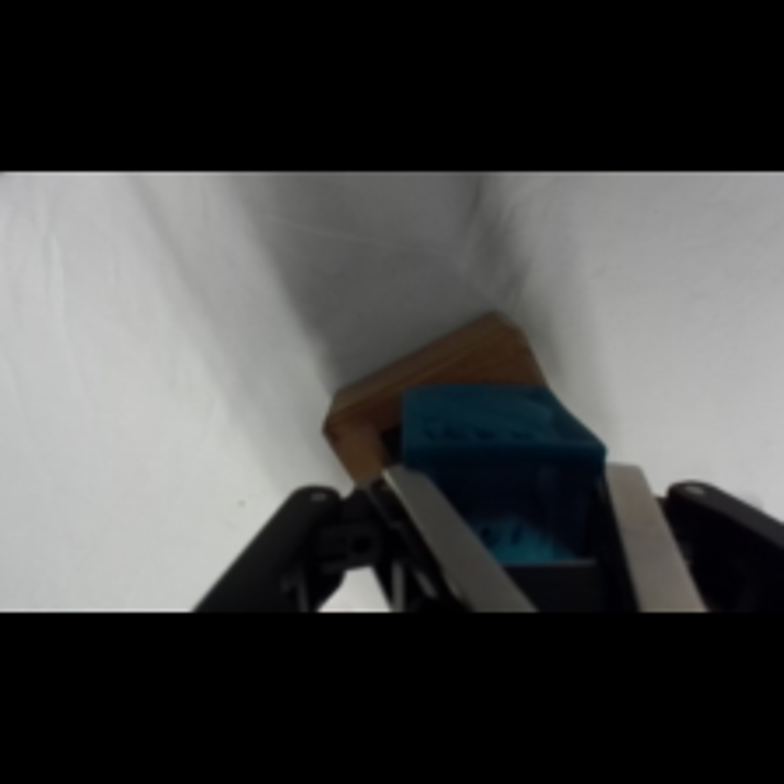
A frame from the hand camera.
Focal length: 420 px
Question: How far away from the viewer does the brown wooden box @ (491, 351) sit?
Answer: about 15.6 cm

